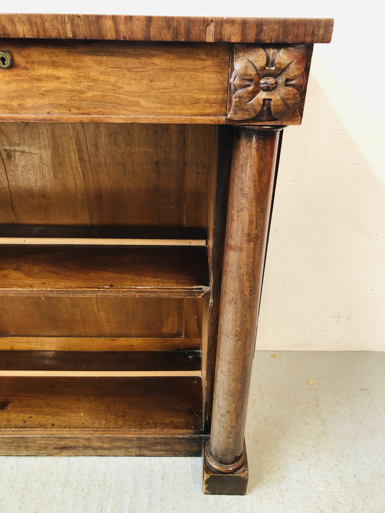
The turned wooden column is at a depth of 0.960 meters.
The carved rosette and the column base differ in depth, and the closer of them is the carved rosette.
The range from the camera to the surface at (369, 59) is 1.250 meters.
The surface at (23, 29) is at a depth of 0.749 meters.
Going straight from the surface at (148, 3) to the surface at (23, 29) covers 0.509 meters.
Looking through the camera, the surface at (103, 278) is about 1.090 meters away.
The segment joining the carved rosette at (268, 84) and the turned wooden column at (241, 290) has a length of 0.369 meters.
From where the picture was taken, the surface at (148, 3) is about 1.172 meters away.
